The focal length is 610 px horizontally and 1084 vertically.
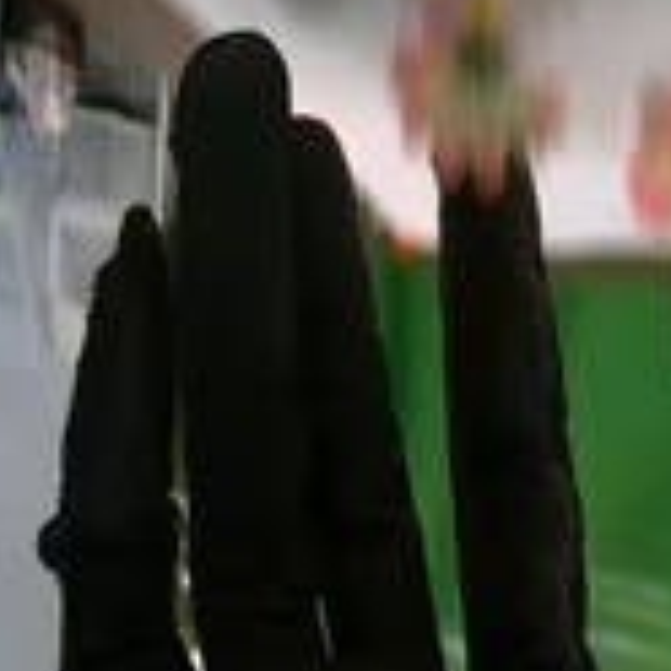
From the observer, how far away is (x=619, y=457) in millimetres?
1018

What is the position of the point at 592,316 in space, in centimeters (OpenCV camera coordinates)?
(44.4, -1.8, 104.9)

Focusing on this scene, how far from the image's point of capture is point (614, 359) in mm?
1031

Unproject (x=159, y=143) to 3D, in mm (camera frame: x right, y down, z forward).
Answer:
(-757, -462, 2682)

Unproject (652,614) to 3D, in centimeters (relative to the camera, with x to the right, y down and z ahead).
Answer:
(52.5, 26.0, 98.4)

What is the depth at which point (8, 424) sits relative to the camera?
281.6 centimetres

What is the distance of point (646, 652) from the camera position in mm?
983

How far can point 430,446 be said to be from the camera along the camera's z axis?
3.857 ft

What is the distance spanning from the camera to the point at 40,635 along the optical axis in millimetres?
2698

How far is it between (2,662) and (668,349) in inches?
112.16

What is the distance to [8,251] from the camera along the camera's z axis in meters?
2.847

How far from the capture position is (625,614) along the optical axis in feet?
3.279

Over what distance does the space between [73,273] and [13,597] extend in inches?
36.43

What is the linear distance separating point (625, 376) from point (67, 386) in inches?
93.44

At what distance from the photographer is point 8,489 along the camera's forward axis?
2.798m
